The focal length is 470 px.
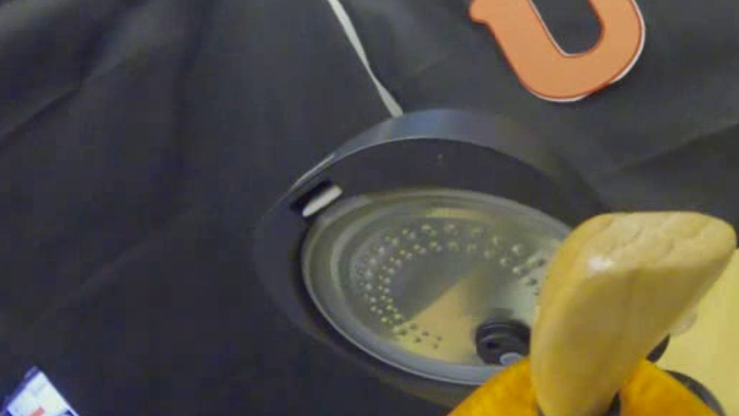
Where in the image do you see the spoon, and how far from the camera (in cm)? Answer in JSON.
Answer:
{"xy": [622, 301], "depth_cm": 7.7}

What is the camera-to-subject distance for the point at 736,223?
57.2 cm

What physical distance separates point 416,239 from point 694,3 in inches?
24.00

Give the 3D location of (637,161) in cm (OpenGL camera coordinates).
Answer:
(44.5, 8.7, -67.5)

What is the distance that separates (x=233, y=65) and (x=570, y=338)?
3.363 feet

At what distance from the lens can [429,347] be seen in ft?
1.029

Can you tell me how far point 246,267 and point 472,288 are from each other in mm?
885

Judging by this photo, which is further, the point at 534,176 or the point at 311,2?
the point at 311,2

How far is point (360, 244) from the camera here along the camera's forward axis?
277 millimetres

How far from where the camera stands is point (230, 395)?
0.933 m

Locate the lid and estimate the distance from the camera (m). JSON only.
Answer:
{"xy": [429, 273], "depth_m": 0.281}

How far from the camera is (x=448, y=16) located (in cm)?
85.6

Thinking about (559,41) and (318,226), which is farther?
(559,41)

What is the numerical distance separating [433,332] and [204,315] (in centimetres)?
83.5

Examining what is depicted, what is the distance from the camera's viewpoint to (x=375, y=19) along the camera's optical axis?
0.997 m

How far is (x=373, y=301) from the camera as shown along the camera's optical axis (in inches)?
11.93

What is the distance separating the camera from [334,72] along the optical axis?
3.126 ft

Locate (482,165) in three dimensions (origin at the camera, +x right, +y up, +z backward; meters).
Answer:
(0.050, 0.021, -0.199)

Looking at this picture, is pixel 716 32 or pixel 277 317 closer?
pixel 716 32
